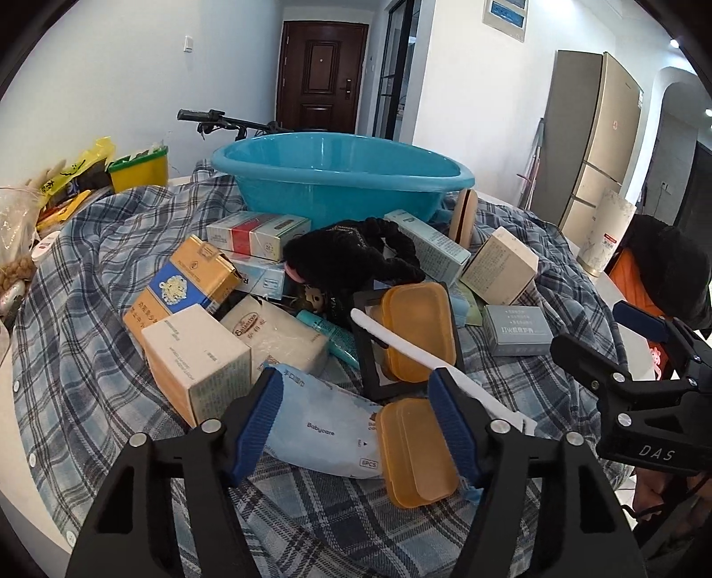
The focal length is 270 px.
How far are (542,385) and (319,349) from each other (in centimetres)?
18.9

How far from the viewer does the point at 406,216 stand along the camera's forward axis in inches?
9.28

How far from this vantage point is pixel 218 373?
4.49 inches

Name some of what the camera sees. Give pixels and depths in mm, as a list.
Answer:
- white plastic strip (414, 356): 142 mm
- pale blue Babycare wipes pack (320, 434): 127 mm
- black scrunchie (347, 258): 165 mm
- red oval label (248, 324): 176 mm
- gold-and-blue carton (186, 284): 158 mm
- orange soap case (418, 454): 113 mm

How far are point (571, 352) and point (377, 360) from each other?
118mm

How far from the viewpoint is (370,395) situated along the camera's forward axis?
160mm

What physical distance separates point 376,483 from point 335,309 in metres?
0.128

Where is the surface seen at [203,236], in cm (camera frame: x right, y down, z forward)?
(-17.7, -7.5, 27.6)

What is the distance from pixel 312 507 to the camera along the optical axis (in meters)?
0.111

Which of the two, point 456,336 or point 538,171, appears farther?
point 538,171

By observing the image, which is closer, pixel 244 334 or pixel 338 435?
pixel 338 435

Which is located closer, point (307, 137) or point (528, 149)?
point (307, 137)

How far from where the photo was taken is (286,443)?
115 millimetres

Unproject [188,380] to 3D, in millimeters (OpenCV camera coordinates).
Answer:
(-75, 36, 102)

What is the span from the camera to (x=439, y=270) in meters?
0.217

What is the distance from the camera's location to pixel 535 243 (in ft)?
1.174

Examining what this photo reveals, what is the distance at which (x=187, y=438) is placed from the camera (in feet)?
0.207

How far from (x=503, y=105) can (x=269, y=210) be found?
183.2 cm
